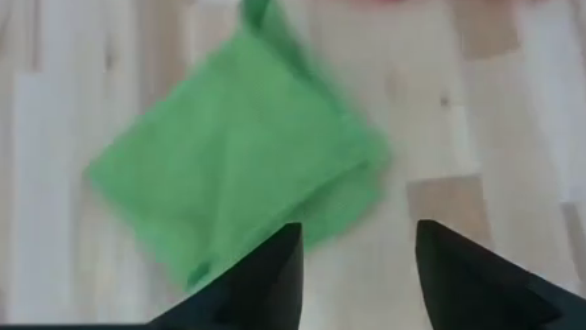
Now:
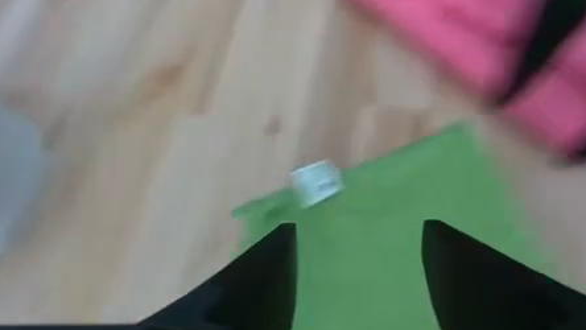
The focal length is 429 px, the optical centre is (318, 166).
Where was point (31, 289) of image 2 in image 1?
out of view
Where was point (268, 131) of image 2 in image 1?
[105, 62]
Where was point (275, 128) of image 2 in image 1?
[110, 58]
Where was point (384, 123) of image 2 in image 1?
[209, 19]
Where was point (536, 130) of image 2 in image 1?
out of view
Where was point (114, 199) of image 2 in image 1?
out of view
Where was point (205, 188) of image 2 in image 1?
[64, 134]
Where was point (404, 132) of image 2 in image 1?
[229, 22]
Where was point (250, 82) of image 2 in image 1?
[74, 20]
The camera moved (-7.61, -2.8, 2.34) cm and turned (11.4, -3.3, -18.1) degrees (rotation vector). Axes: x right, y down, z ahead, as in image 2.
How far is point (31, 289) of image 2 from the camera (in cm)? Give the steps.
Match in image 1: out of view, so can't triangulate
Depth by eye ≈ 26.0 cm
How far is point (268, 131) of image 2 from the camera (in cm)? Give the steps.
Match in image 1: (105, 62)
Lens distortion: small
Without the rotation = (105, 62) rotated by (-11.4, 3.3, 18.1) degrees = (169, 97)
Disparity in x = 169 - 268 = -99 px
Pixels from centre = 169 - 318 = -149 px
Depth = (focal length · move right - pixels from centre · move ahead) / disparity = (429 · (-7.61) - (-149) · 2.34) / (-99) = (-3264.69 - (-348.66)) / (-99) = -2916.03 / (-99) = 29.5 cm
